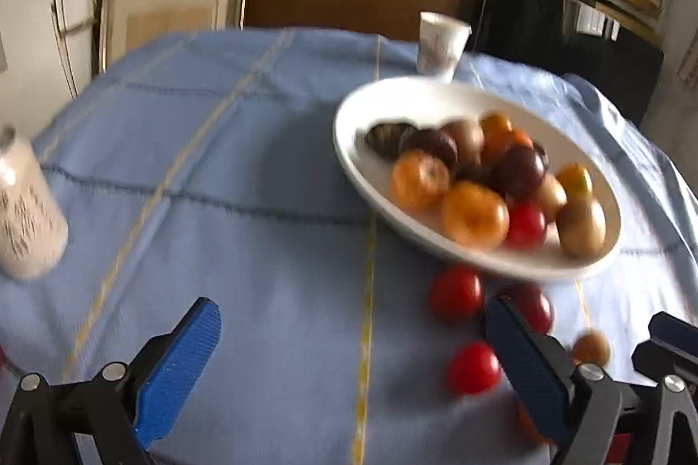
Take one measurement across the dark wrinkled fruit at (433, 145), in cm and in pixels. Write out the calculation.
Real span ≈ 4.0 cm
Opposite edges: (404, 137), (456, 153)
Span in the image = √((456 − 404)² + (153 − 137)²) = 54 px
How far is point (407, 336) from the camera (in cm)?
17.2
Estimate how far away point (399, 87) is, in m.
0.32
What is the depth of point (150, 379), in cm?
6.4
